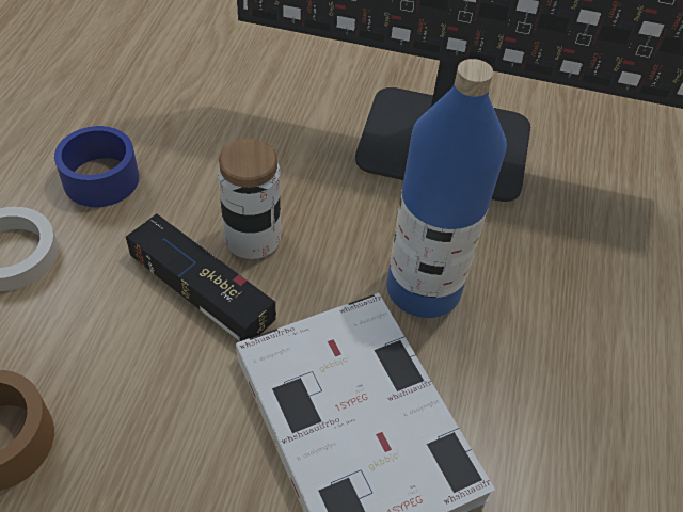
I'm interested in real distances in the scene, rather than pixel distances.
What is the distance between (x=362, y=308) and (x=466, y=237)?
0.14 meters

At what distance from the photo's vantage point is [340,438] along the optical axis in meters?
0.74

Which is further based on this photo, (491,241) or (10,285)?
(491,241)

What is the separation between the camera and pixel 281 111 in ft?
3.49

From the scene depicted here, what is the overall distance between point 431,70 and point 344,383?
0.56m

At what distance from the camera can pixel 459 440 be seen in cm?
74.3

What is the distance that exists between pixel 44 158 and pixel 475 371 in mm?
602

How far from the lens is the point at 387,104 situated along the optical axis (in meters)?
1.07

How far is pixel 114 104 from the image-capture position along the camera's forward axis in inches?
41.56

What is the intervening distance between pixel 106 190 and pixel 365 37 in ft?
1.19

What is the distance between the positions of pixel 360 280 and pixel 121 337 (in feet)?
0.90

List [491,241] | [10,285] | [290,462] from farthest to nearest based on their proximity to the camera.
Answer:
[491,241] > [10,285] > [290,462]

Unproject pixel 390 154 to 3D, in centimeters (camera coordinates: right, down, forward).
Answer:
(6.4, -13.4, 101.0)

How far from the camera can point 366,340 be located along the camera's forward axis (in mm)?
806

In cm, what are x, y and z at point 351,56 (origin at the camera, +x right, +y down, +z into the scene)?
(1.5, -29.9, 114.9)

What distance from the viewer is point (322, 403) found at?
2.489ft

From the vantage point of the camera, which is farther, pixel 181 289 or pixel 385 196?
pixel 385 196

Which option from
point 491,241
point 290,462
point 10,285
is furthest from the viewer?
point 491,241

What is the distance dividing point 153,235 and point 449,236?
0.34 metres

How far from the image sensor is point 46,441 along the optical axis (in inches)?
28.86

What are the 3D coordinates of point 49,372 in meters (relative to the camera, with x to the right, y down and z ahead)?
(-0.302, 0.121, 0.798)

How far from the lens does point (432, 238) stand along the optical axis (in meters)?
0.76
